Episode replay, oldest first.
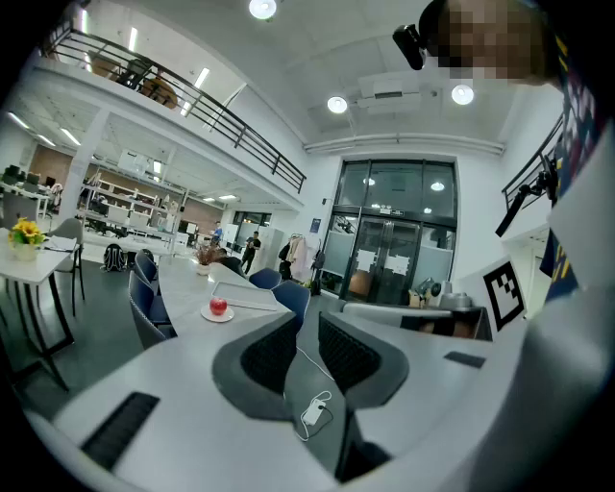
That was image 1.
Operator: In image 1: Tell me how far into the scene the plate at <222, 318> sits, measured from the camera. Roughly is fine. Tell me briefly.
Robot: Estimated at 0.5 m.
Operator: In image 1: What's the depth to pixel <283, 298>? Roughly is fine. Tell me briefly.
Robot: Somewhere near 1.2 m.
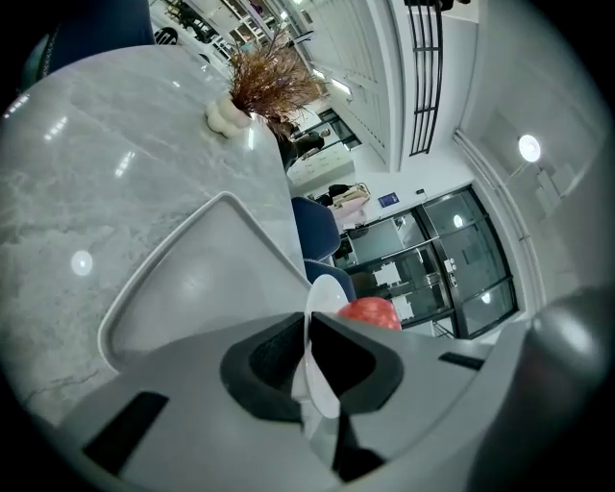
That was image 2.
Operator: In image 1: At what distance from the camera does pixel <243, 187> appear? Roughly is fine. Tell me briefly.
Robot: Pixel <243, 187> sits about 4.2 m away.
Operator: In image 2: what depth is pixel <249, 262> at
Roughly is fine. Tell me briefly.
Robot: 0.2 m from the camera.
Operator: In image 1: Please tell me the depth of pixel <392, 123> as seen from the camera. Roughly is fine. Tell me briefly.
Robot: Pixel <392, 123> sits about 3.3 m away.
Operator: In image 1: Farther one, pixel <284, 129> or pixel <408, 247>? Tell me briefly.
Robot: Pixel <284, 129> sits farther back.
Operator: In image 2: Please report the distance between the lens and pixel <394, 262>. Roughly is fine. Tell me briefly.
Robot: Somewhere near 3.1 m.
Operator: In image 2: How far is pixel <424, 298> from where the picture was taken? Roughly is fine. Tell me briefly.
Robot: I'd say 2.6 m.
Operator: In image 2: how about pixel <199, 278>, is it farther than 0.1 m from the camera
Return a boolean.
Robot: true
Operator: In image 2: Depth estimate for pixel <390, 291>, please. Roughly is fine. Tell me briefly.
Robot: 3.0 m or so.
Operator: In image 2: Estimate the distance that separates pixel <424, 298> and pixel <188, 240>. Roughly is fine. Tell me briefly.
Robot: Straight line: 3.9 m.
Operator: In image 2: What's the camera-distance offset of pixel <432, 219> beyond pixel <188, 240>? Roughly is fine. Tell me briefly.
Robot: The gap is 2.7 m.
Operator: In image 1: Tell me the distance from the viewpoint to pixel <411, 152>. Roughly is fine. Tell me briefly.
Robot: 3.2 m from the camera.
